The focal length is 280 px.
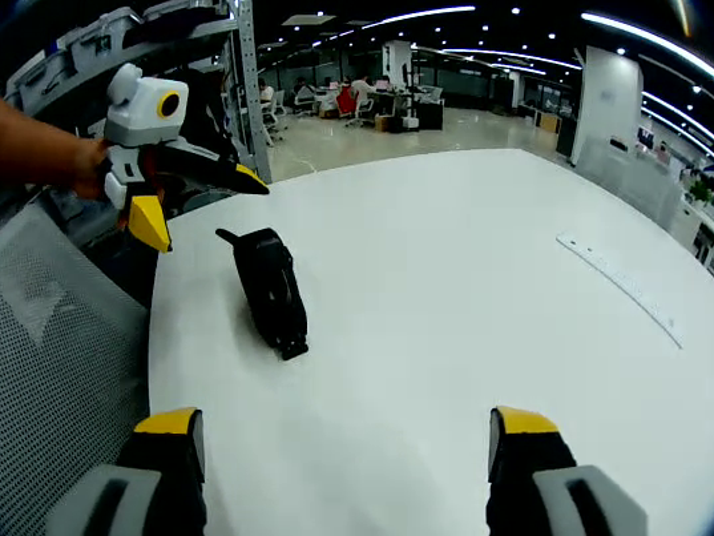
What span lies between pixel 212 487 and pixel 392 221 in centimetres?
39.5

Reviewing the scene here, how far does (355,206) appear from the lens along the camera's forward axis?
1.516 feet

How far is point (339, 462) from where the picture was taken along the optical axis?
0.524 feet

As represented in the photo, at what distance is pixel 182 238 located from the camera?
0.41m

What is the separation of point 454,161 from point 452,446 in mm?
695

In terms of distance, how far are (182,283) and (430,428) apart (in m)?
0.33

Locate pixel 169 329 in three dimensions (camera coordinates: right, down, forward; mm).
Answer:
(-208, 66, 257)

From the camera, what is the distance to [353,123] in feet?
14.63

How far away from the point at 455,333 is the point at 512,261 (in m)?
0.16

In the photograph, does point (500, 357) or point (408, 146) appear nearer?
point (500, 357)

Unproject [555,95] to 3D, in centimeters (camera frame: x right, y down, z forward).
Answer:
(438.8, -387.2, 414.4)

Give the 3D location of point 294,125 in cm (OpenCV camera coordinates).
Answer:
(-114.8, -269.1, 471.6)

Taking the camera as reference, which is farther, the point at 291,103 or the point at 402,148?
the point at 291,103

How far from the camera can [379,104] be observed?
4.20 m

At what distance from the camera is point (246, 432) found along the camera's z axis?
0.574ft

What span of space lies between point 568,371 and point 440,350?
0.446 ft

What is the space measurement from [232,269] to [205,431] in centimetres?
21.3

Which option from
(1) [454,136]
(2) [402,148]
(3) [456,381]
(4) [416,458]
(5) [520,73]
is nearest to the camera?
(4) [416,458]

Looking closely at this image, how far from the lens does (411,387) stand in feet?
0.68

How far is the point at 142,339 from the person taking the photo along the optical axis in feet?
0.83

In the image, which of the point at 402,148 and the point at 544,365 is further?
the point at 402,148

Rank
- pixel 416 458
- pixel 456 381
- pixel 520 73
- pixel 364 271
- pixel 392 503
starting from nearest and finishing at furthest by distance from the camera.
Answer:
pixel 392 503
pixel 416 458
pixel 456 381
pixel 364 271
pixel 520 73

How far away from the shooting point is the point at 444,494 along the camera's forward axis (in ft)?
0.45
